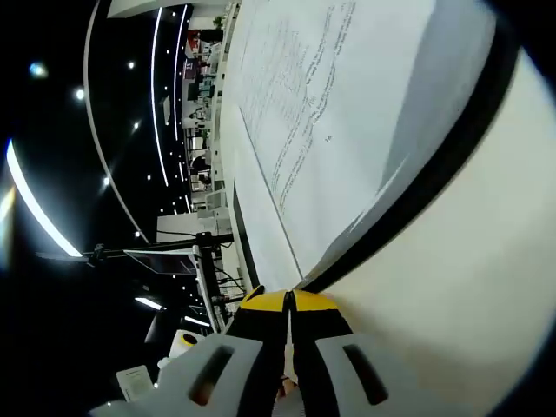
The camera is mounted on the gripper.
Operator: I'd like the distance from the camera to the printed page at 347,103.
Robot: The printed page at 347,103 sits about 55mm away.
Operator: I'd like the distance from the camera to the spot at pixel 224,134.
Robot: The spot at pixel 224,134 sits about 633mm away.
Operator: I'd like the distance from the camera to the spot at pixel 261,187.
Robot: The spot at pixel 261,187 sits about 181mm away.
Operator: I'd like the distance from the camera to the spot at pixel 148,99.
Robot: The spot at pixel 148,99 sits about 3087mm away.
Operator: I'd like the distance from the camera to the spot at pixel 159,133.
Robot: The spot at pixel 159,133 sits about 4142mm away.
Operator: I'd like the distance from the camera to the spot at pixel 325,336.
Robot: The spot at pixel 325,336 sits about 63mm away.
